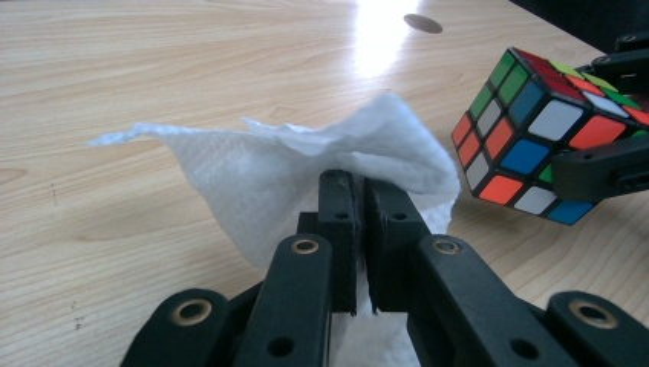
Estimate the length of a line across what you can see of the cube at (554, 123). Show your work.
True size ≈ 7.3 cm
Edge pixels: (501, 204), (586, 76)
Size in the image = √((586 − 501)² + (204 − 76)²) = 154 px
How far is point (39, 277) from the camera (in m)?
0.135
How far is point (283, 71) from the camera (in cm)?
27.2
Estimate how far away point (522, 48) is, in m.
0.409
